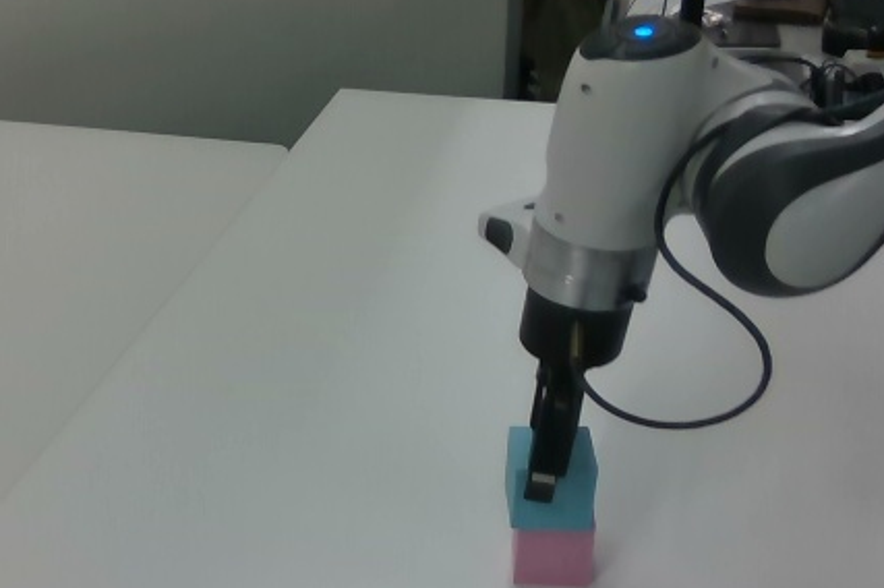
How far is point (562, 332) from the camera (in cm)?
87.9
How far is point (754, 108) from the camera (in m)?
0.776
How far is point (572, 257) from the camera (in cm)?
83.6
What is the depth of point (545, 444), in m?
0.896
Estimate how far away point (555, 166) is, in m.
0.818
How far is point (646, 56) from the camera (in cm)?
75.6
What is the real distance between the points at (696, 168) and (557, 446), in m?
0.212
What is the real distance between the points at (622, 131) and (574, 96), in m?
0.038
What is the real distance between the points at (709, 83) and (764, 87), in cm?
3.9
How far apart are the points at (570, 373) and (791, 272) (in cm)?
18.7
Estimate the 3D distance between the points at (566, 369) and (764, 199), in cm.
20.3
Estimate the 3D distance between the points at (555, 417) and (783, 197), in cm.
22.4
